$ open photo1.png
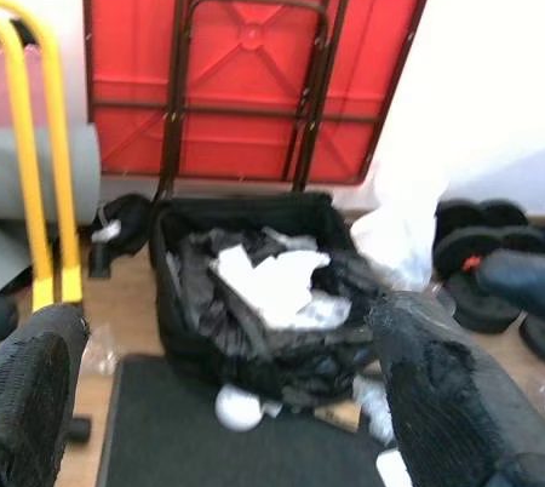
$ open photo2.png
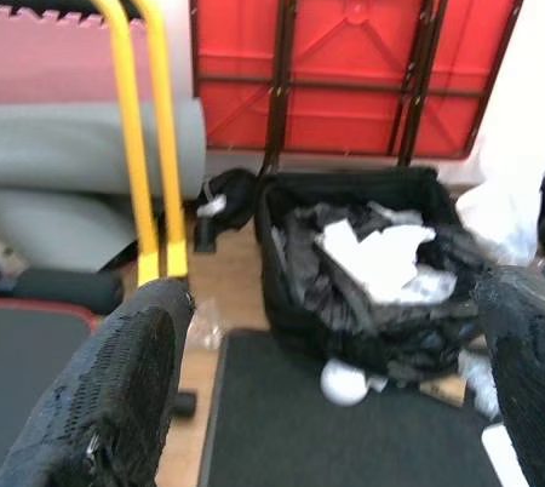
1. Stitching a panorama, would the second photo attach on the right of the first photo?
no
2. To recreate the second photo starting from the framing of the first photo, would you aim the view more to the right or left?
left
